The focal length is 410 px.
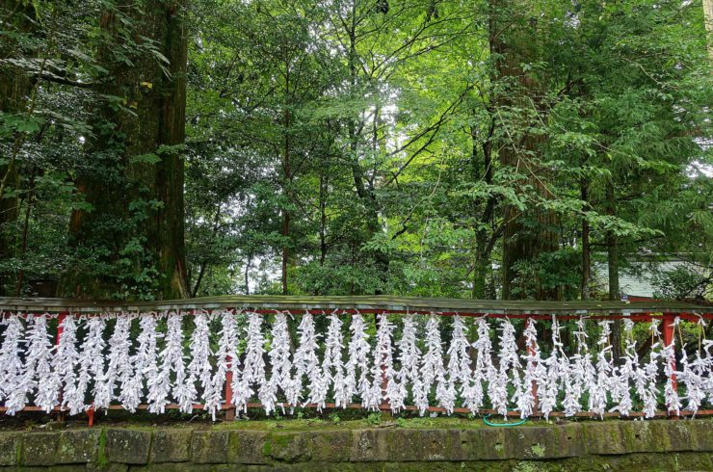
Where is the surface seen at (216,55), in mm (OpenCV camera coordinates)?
(-2729, -3517, 8031)

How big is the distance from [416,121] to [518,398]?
3828 millimetres

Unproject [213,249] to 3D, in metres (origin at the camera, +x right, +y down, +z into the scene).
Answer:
(-2.48, 0.23, 7.16)

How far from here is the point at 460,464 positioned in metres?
3.94

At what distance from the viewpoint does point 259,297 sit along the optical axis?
4.16 meters

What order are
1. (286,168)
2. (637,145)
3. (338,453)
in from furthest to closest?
(286,168) → (637,145) → (338,453)

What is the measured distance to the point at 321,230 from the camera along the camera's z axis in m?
7.36

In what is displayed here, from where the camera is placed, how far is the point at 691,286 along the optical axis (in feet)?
20.7

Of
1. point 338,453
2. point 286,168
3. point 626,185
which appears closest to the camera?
point 338,453

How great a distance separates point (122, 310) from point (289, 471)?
2.21m

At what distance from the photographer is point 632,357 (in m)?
4.36

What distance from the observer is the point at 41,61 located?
3.85 meters

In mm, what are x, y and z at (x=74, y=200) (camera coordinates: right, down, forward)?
(-3352, -418, 4906)

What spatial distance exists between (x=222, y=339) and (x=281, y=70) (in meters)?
4.96

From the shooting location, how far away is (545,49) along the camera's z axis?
6.01 m

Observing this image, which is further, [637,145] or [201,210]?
[201,210]

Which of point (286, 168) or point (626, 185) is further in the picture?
point (286, 168)

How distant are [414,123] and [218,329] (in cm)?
435

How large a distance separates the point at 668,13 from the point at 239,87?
268 inches

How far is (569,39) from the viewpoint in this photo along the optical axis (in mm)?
5812

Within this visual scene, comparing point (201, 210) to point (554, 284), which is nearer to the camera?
point (554, 284)

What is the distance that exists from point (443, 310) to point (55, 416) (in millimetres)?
4003

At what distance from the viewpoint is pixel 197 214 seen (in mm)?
8180
